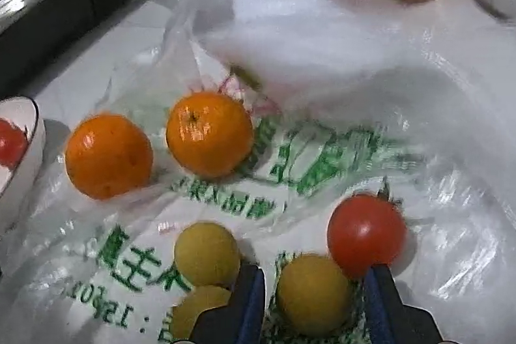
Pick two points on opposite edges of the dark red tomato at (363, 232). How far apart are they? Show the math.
Physical size ≈ 2.7 cm
Opposite edges: (328, 249), (401, 215)
Size in pixels = √((401 - 328)² + (249 - 215)²) = 81 px
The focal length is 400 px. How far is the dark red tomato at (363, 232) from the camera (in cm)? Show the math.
Distance = focal length · physical size / size in pixels = 400 · 2.7 / 81 = 13.3 cm
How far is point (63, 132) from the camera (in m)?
0.252
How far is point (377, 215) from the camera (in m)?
0.130
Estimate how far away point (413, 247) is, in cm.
14.1
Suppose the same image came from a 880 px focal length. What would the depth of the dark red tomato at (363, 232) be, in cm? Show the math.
Distance = focal length · physical size / size in pixels = 880 · 2.7 / 81 = 29.3 cm
